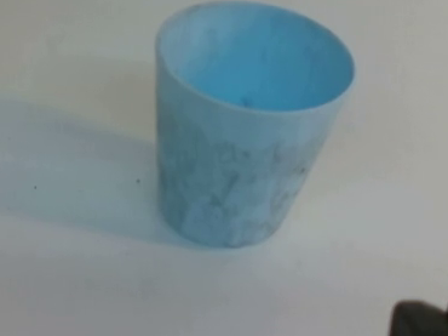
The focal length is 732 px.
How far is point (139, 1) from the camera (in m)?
0.491
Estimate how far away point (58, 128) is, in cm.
38.2
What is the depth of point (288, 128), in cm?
27.6
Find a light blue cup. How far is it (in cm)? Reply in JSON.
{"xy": [252, 120], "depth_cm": 27.2}
